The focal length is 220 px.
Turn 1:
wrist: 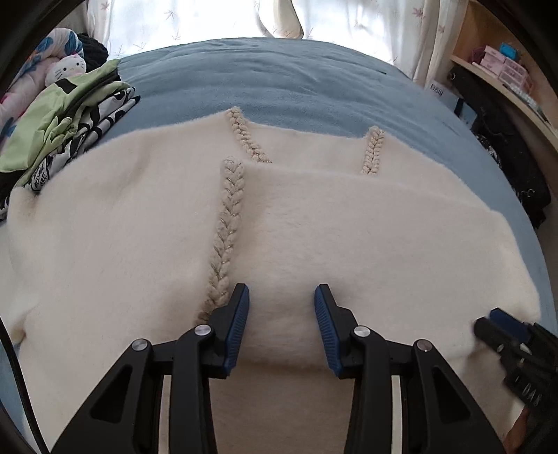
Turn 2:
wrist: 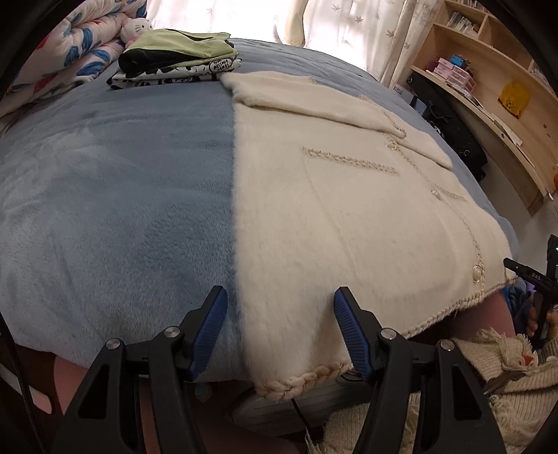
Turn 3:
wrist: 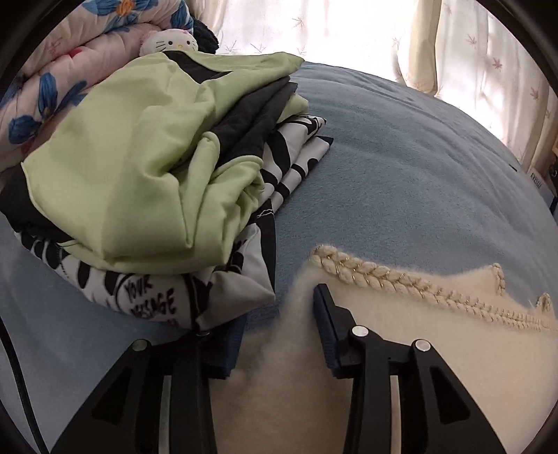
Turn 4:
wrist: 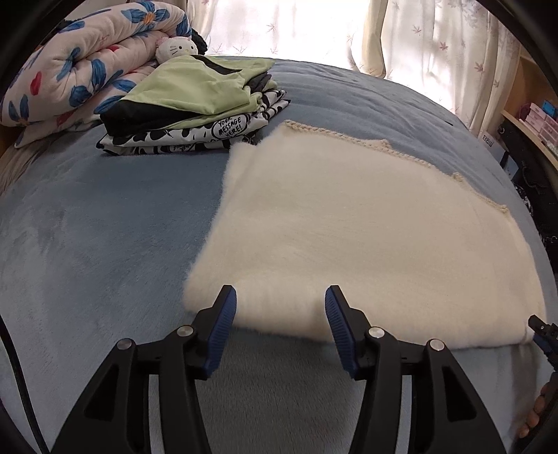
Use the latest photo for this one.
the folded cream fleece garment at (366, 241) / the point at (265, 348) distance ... 12.1 centimetres.
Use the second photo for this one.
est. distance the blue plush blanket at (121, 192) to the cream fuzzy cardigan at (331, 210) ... 17.9 centimetres.
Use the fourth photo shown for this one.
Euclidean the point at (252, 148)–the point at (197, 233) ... 13.0 centimetres.
